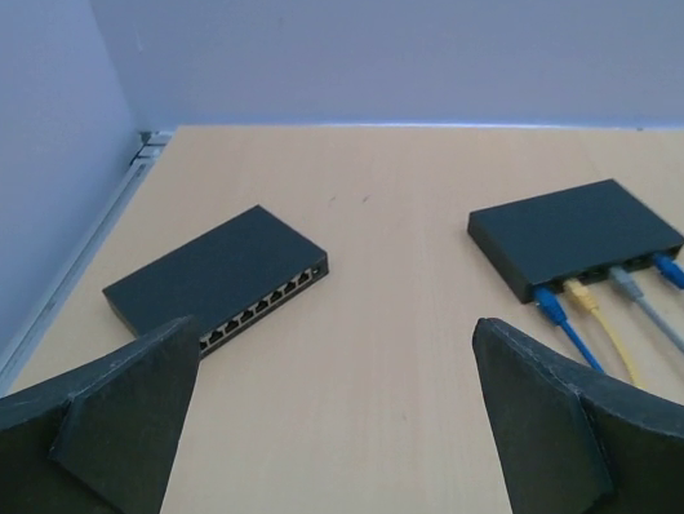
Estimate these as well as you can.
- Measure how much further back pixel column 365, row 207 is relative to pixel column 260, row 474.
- 19.9 centimeters
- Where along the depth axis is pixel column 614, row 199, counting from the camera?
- 46.3 centimeters
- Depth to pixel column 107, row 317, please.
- 41.9 centimeters
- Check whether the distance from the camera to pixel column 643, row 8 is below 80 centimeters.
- yes
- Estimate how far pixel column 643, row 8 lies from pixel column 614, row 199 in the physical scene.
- 22.8 centimeters
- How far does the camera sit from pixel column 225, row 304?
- 38.9 centimeters
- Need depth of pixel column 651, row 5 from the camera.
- 52.5 centimeters
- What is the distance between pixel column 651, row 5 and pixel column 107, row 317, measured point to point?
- 61.6 centimeters
